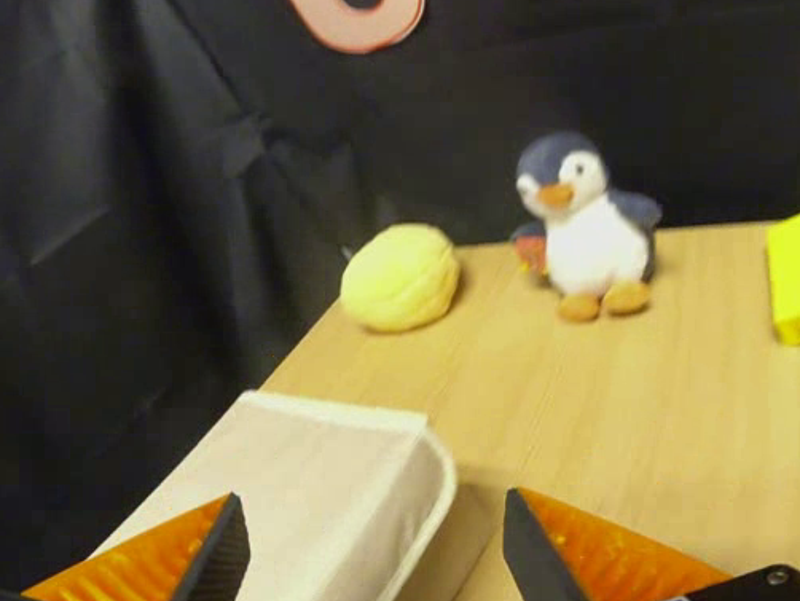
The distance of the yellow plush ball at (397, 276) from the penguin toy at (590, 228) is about 9.8 inches.
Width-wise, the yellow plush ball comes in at 5.8 inches.
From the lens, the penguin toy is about 20.7 inches away.
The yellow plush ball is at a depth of 26.0 inches.
